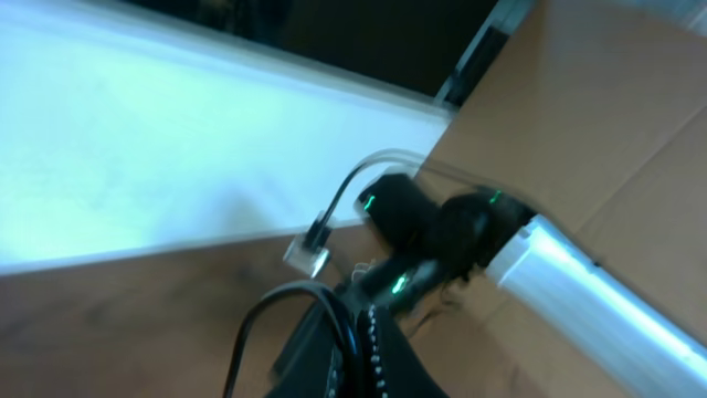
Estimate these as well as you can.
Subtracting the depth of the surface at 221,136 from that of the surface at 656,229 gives six inches.
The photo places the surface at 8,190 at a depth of seventeen inches.
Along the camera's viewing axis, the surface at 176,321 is twenty-two inches out.
